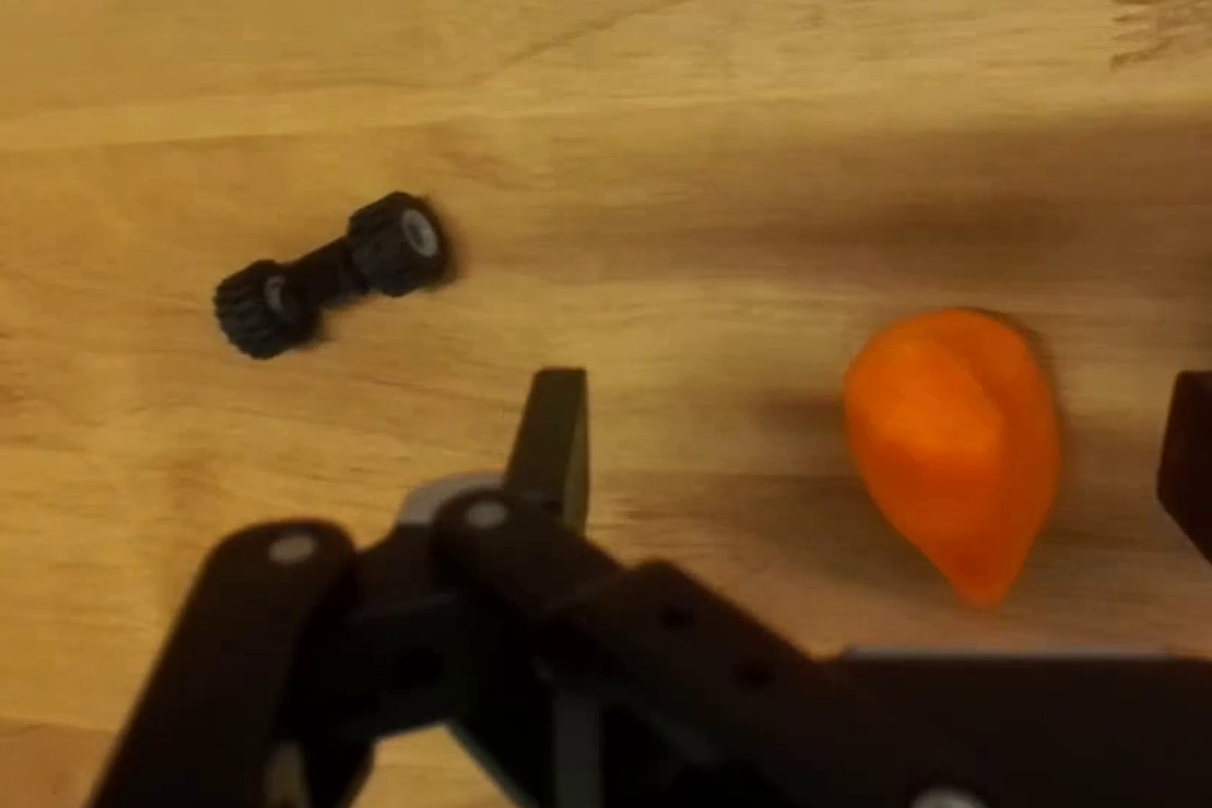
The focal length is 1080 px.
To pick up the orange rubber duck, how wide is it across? 3.8 cm
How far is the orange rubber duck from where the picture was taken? 18.0 cm
